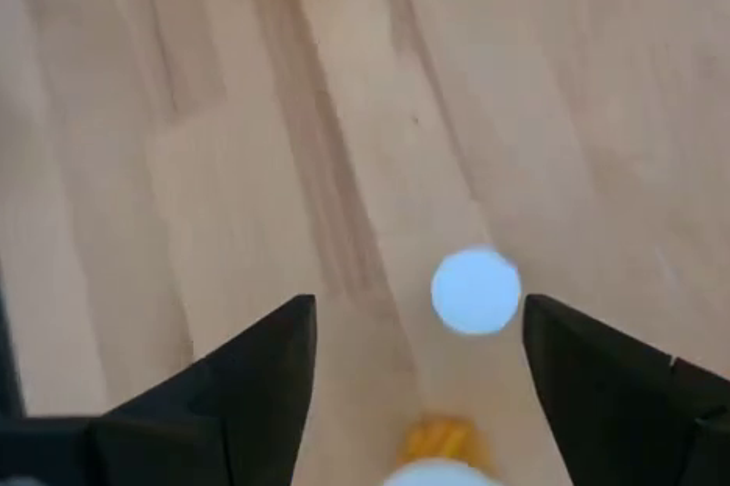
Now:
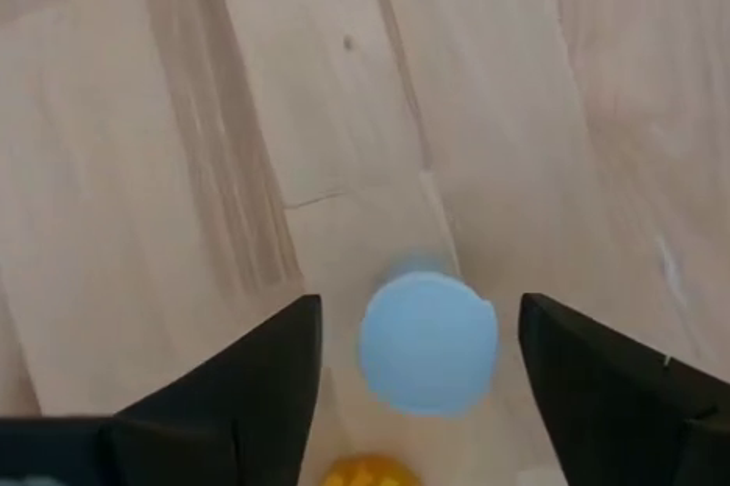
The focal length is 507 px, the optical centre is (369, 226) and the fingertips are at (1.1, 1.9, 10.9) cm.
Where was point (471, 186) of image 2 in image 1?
[509, 212]
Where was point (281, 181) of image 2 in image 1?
[371, 217]
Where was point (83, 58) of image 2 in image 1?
[238, 138]
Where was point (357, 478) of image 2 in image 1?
[433, 430]
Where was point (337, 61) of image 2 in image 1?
[408, 131]
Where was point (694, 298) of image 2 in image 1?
[688, 290]
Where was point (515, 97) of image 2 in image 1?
[534, 148]
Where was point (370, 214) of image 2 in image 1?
[434, 236]
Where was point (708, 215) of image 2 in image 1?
[689, 227]
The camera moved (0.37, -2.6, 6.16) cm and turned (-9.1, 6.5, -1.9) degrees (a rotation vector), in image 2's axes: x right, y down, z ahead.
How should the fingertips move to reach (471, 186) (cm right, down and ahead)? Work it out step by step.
In image 1: (509, 212)
Lens distortion: small
Corrected for the turn = (509, 212) rotated by (9.1, -6.5, 1.9) degrees = (452, 135)
Disparity in y = 135 - 186 = -51 px
Pixels from centre = 135 - 226 = -91 px
Depth = (focal length * move down - pixels from centre * move ahead) / disparity = (507 * (-2.6) - (-91) * 6.16) / (-51) = (-1318.2 - (-560.56)) / (-51) = -757.64 / (-51) = 14.9 cm
Right of the camera = (x - centre x) * depth / focal length = (471 - 369) * 14.9 / 507 = 3.0 cm
Down from the camera = (y - centre y) * depth / focal length = (186 - 226) * 14.9 / 507 = -1.2 cm
From the fingertips = (right, down, depth) - fingertips = (3.0, -1.2, 14.9) - (1.1, 1.9, 10.9) = (1.9, -3.1, 4.0) cm
Between the fingers? no
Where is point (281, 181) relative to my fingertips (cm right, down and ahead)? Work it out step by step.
In image 1: (371, 217)
Lens distortion: small
Corrected for the turn = (371, 217) rotated by (9.1, -6.5, 1.9) degrees = (314, 134)
Disparity in y = 134 - 181 = -47 px
Pixels from centre = 134 - 226 = -92 px
Depth = (focal length * move down - pixels from centre * move ahead) / disparity = (507 * (-2.6) - (-92) * 6.16) / (-47) = (-1318.2 - (-566.72)) / (-47) = -751.48 / (-47) = 16.0 cm
Right of the camera = (x - centre x) * depth / focal length = (281 - 369) * 16.0 / 507 = -2.8 cm
Down from the camera = (y - centre y) * depth / focal length = (181 - 226) * 16.0 / 507 = -1.4 cm
From the fingertips = (right, down, depth) - fingertips = (-2.8, -1.4, 16.0) - (1.1, 1.9, 10.9) = (-3.9, -3.3, 5.1) cm
Between the fingers? no
